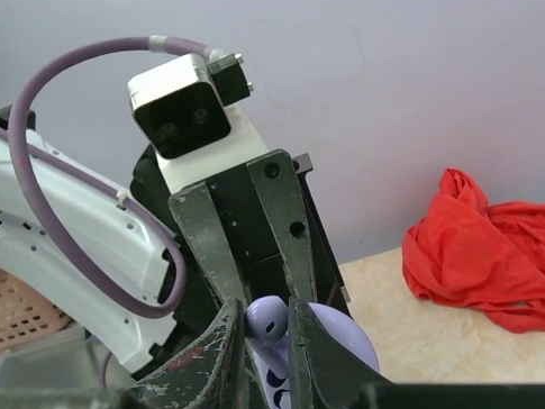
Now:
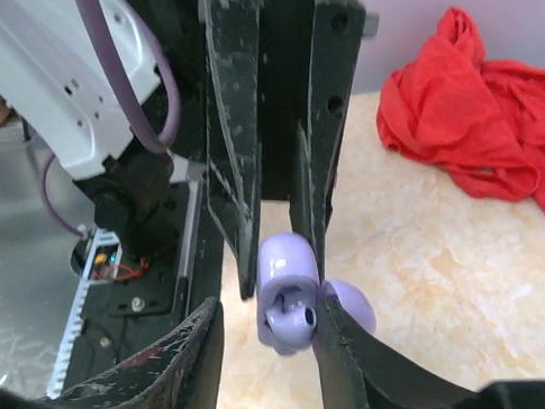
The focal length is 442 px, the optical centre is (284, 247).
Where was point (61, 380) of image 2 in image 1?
out of view
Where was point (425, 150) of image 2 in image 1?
[455, 294]
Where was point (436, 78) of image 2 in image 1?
[448, 229]
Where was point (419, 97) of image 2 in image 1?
[437, 247]
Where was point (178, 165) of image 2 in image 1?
hidden
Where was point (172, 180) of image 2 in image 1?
hidden
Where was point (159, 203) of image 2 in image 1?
hidden
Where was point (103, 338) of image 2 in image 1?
out of view
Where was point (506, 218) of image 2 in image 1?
out of view
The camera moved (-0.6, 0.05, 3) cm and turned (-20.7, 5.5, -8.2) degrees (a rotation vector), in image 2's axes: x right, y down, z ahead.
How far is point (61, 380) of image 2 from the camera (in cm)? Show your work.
Same point in image 1: out of view, so can't triangulate
Depth by eye ≈ 43.4 cm
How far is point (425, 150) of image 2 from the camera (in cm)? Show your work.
Same point in image 1: (455, 294)
Lens distortion: small
Without the rotation = (455, 294) rotated by (20.7, -5.5, 8.2) degrees = (413, 154)
Disparity in x = 413 − 425 = -12 px
Pixels from centre = 413 − 284 = 129 px
Depth = (focal length × move right − pixels from centre × move ahead) / disparity = (442 × (-0.6) − 129 × 3) / (-12) = (-265.2 − 387) / (-12) = -652.2 / (-12) = 54.4 cm
